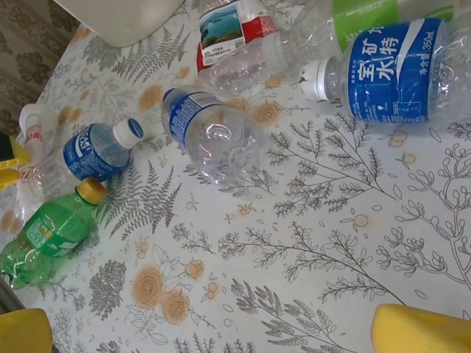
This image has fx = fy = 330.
Would the hand remain short of the green bottle near (46,240) following a 12 cm forward move along its axis? Yep
What is the Euclidean distance from the gripper fingertips to the blue-labelled bottle near (96,150) in cm? About 30.6 cm
Lateral offset direction of the green bottle near (46,240) relative to the TCP: left or right? Left
